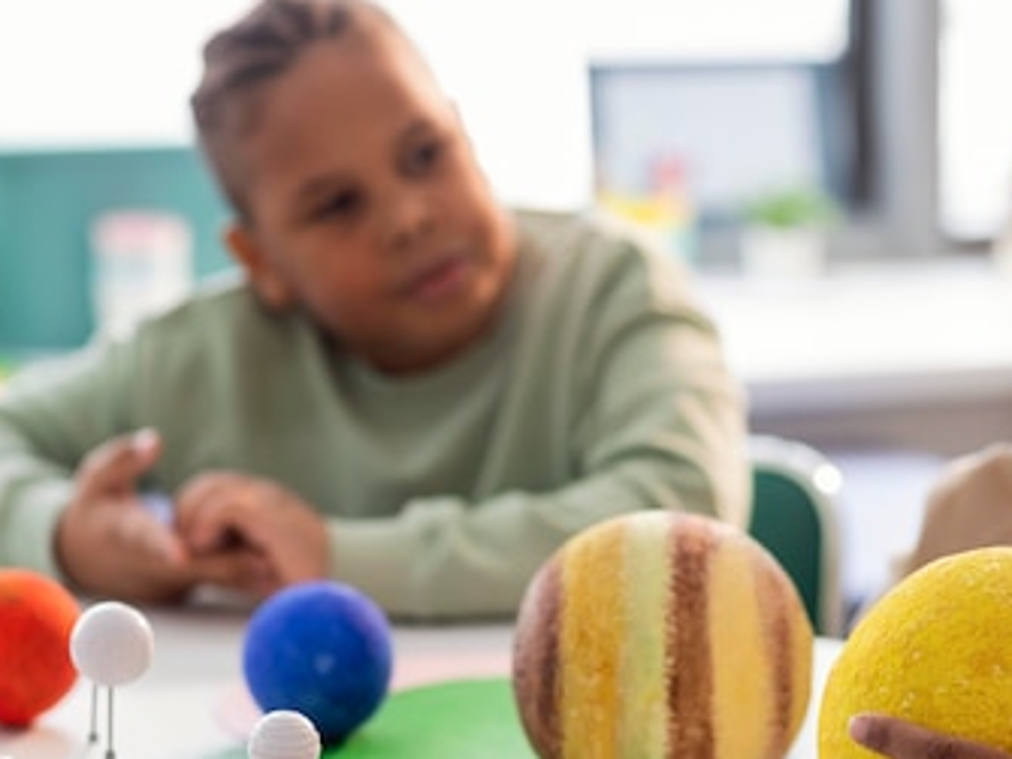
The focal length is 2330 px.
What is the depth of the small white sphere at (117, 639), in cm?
105.7
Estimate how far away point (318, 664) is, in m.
1.328
